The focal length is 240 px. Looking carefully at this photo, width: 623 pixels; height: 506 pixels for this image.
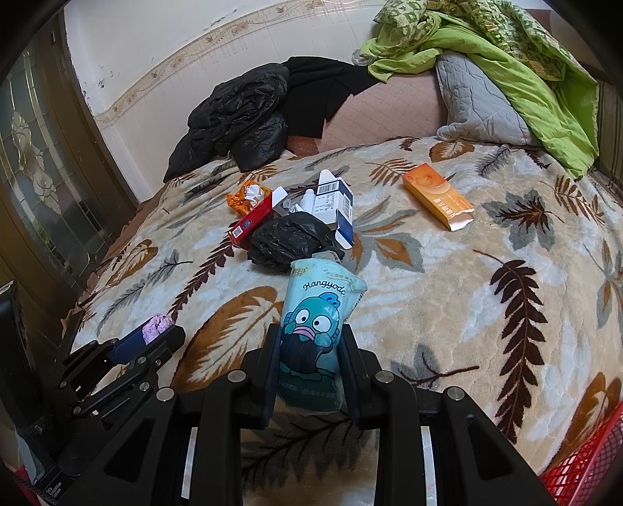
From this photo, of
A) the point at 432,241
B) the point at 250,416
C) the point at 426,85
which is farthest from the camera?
the point at 426,85

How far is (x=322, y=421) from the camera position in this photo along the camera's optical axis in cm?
14.5

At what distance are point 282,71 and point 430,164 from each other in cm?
51.6

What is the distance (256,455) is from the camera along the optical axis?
13.6cm

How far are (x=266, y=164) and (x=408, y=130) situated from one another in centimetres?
40.5

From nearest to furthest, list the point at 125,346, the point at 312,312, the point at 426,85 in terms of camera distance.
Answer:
the point at 312,312
the point at 125,346
the point at 426,85

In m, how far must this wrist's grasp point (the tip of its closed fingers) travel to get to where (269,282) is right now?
0.149

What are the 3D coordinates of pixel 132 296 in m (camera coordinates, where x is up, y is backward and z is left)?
(-0.048, -0.333, 0.304)

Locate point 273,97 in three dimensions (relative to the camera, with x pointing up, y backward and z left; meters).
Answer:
(0.465, -0.524, 0.093)

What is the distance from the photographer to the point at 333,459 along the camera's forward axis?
12.4 cm

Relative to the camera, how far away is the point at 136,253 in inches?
16.96

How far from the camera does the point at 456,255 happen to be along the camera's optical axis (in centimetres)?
21.7

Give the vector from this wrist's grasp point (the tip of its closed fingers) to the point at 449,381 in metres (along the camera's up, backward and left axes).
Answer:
(-0.044, -0.006, -0.101)

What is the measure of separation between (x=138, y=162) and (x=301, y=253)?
1214 millimetres

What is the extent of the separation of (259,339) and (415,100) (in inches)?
27.17

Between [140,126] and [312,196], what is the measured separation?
1066mm

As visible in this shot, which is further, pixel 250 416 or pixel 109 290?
pixel 109 290

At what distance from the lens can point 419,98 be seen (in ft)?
1.582

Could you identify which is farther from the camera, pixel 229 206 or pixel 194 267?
pixel 229 206

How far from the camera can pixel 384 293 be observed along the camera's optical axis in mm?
212

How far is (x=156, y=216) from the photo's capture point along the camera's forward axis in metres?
0.561

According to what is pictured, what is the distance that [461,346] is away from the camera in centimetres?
14.9

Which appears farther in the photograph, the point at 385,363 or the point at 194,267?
the point at 194,267

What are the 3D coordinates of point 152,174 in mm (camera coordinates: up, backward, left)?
(484, -967, 793)

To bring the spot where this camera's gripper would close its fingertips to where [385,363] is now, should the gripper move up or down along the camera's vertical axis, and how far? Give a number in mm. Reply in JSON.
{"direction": "down", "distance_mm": 34}

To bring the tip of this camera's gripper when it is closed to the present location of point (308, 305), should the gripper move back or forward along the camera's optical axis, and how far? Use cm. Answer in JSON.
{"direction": "back", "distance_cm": 1.8}

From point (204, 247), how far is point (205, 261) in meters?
0.034
